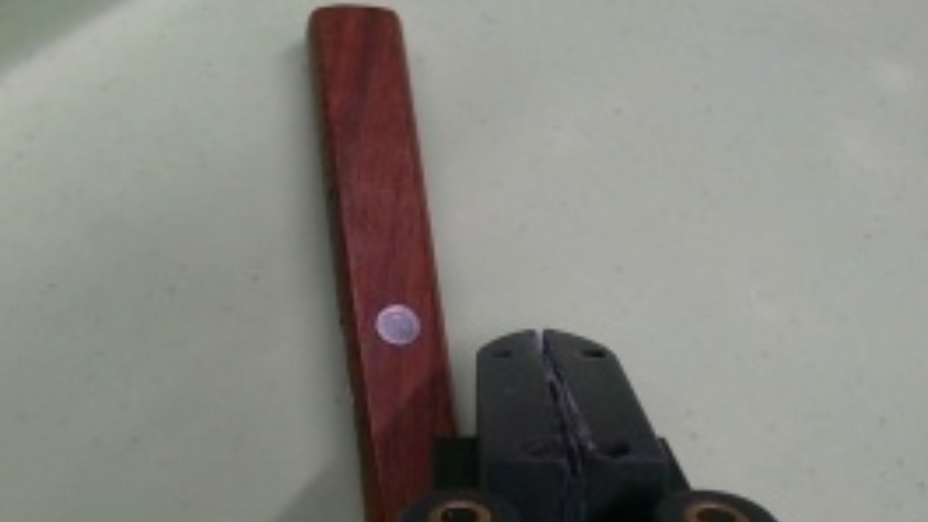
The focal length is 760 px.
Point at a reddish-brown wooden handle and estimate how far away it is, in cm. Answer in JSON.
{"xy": [383, 296], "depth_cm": 11.5}
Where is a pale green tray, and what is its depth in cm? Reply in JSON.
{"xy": [870, 190], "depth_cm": 15.0}
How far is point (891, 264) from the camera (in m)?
0.14
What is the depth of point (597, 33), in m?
0.15
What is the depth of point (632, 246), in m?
0.13
